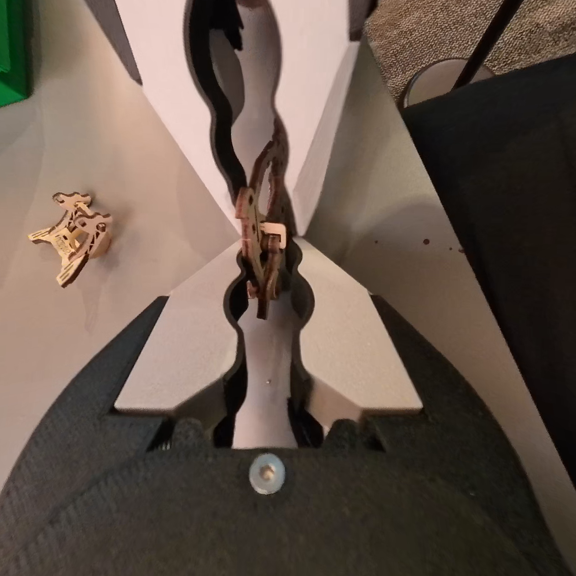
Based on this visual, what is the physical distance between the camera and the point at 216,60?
10.3 cm

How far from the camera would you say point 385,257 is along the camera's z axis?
0.495 ft

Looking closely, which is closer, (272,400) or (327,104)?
(327,104)

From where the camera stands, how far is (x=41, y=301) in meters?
0.180

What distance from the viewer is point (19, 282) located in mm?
183

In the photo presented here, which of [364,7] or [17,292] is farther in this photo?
[17,292]

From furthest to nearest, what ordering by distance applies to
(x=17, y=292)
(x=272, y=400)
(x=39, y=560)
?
(x=17, y=292)
(x=272, y=400)
(x=39, y=560)

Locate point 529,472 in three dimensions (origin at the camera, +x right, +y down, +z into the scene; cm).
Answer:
(10.4, 7.9, 14.2)

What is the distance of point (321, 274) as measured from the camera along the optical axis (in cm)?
10.5

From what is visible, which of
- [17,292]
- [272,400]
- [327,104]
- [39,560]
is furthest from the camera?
[17,292]

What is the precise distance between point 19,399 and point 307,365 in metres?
0.212

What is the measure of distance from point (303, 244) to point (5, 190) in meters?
0.215

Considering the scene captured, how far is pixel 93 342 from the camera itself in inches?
6.88

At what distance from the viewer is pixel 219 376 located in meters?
0.070

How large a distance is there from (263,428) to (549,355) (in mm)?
142

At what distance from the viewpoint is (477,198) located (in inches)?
6.42

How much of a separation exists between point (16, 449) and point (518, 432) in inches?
10.92

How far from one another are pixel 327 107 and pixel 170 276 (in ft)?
0.406

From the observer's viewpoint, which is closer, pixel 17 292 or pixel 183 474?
pixel 183 474

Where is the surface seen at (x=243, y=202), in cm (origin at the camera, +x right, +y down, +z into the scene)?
(-1.7, -3.2, 10.6)

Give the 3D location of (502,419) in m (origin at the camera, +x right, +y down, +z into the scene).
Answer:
(0.095, 0.058, 0.144)

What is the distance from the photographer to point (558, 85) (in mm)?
168

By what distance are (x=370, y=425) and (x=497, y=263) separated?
0.134 metres
